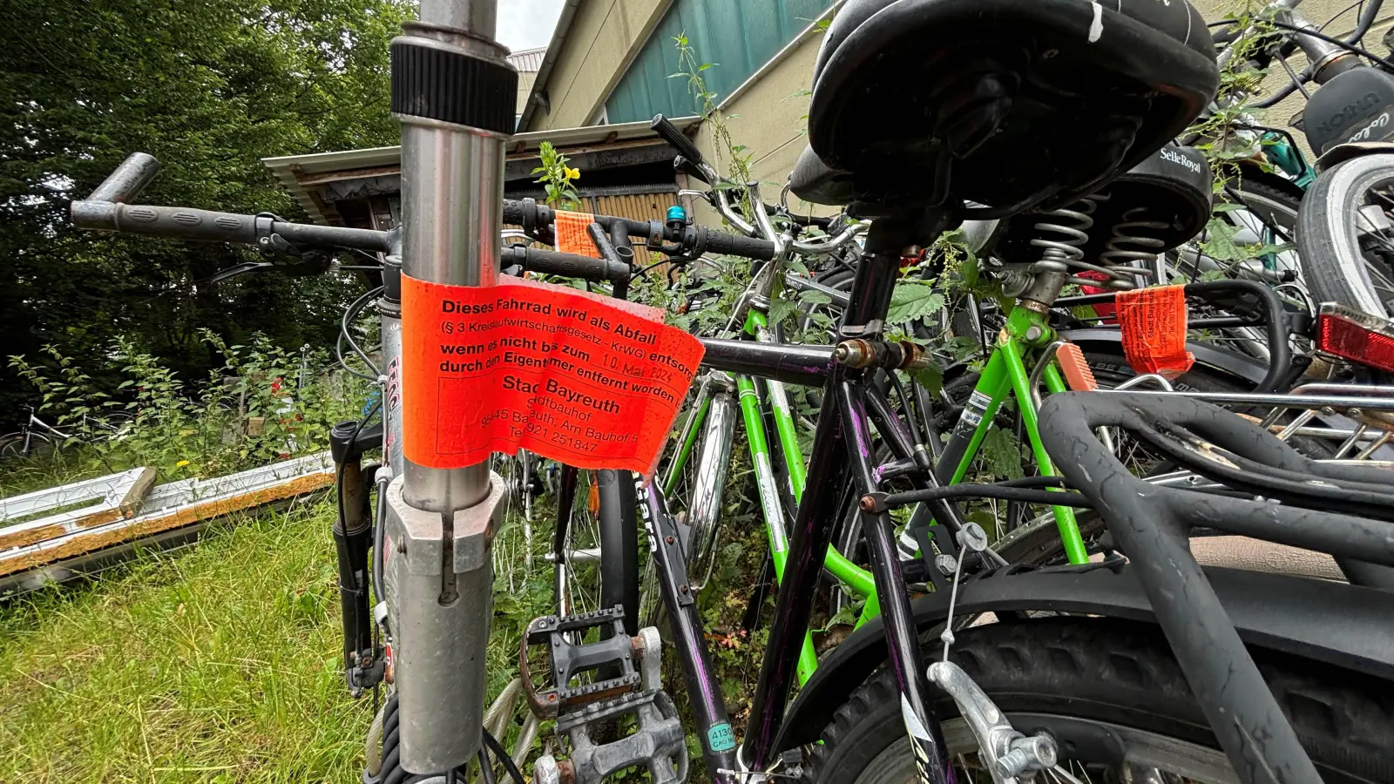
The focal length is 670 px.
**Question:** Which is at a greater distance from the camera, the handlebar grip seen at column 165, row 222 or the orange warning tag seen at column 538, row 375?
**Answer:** The handlebar grip

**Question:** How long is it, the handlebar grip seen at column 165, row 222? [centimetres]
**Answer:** 13.4 cm

